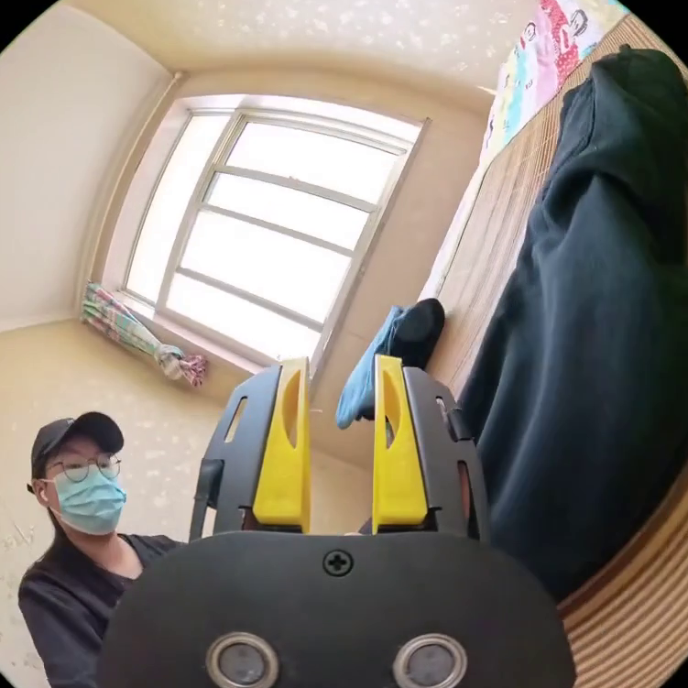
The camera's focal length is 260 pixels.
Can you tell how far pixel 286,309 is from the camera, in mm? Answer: 1569
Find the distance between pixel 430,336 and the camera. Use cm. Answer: 55.2
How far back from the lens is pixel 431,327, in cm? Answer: 54.9
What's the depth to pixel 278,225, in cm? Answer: 151.3
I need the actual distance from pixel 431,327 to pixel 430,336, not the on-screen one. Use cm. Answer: 2.0
